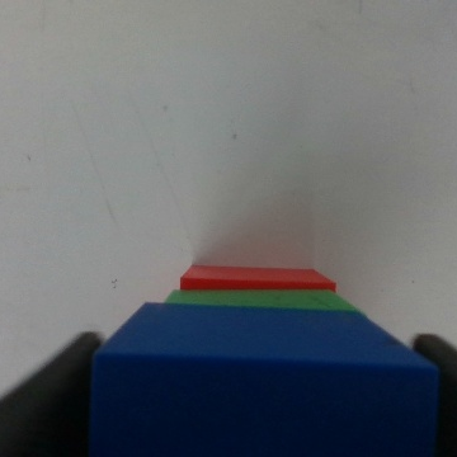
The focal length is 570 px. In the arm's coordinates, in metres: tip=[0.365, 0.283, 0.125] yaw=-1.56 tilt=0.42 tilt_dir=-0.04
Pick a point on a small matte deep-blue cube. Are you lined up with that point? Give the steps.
Small matte deep-blue cube: at (225, 381)
Where the gripper would land: (247, 386)
Offset right in the image ≈ -0.005 m
Offset up in the image ≈ 0.006 m
Image right, in the arm's axes = (cos(yaw), sin(yaw)) = (cos(-1.56), sin(-1.56)) = (0.011, -1.000)
Image up, in the arm's axes = (-sin(yaw), cos(yaw)) = (1.000, 0.011)
Move = offset right × image right + offset up × image up = -0.005 × (0.011, -1.000) + 0.006 × (1.000, 0.011) = (0.006, 0.005) m
Goal = tip + move = (0.365, 0.283) + (0.006, 0.005) = (0.371, 0.288) m
Distance to move = √(0.006² + 0.005²) = 0.008 m
Lined up (within 0.02 m)? 0.008 < 0.02, so yes
